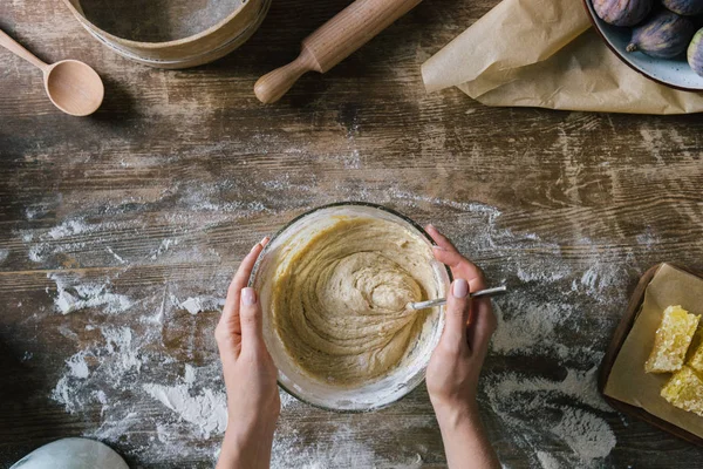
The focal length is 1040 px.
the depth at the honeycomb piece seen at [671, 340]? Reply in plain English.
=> The depth is 968 mm.
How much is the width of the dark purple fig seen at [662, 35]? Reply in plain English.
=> About 42 mm, judging by the image.
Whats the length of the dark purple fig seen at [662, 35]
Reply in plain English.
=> 63 mm.
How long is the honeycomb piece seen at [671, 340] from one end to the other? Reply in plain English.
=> That's around 63 mm.
